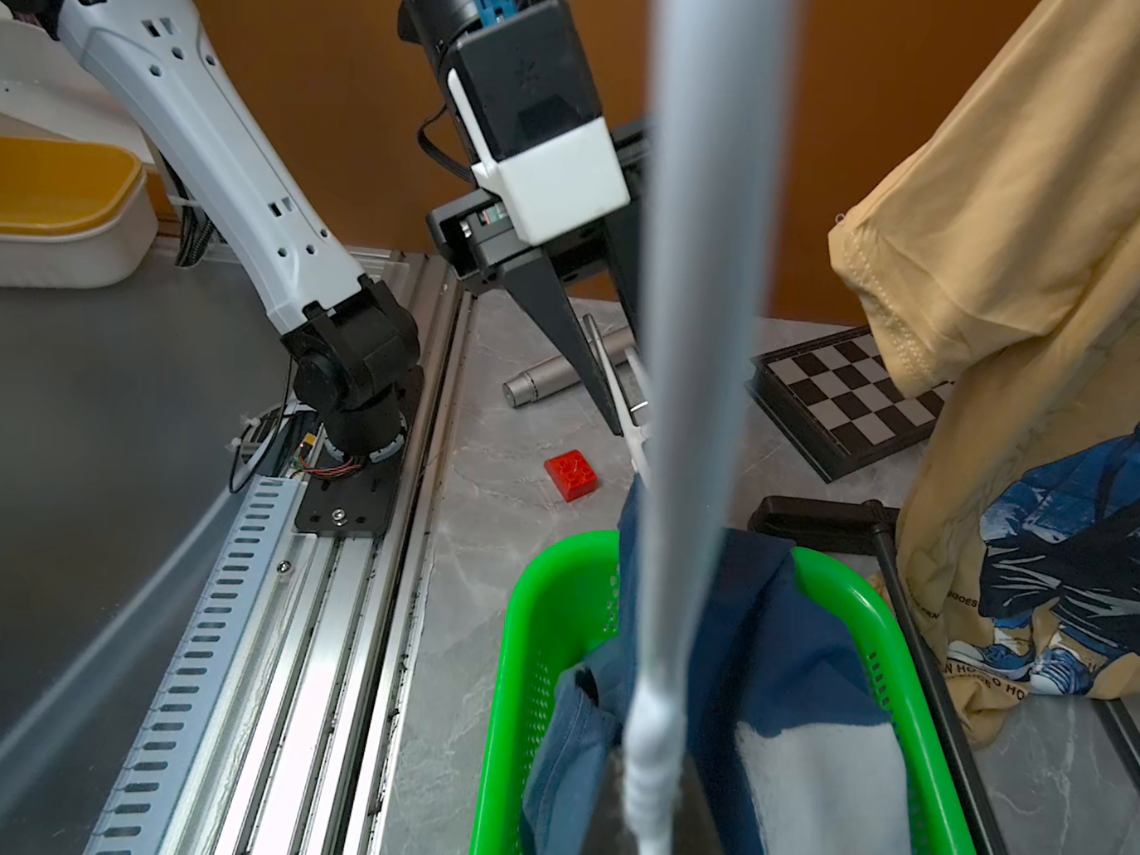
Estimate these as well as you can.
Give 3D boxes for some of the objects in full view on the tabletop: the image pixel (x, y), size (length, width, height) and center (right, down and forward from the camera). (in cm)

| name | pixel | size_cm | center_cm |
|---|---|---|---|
| red toy block | [571, 473] | [4.2, 3.4, 1.8] | [0.2, 4.8, 53.6] |

